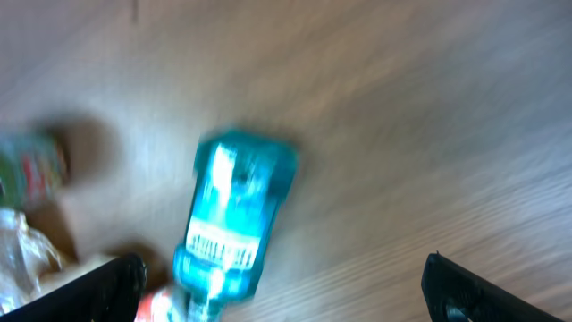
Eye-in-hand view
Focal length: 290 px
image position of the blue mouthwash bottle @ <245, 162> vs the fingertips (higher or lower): Higher.
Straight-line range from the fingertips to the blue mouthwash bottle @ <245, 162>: 0.114 meters.
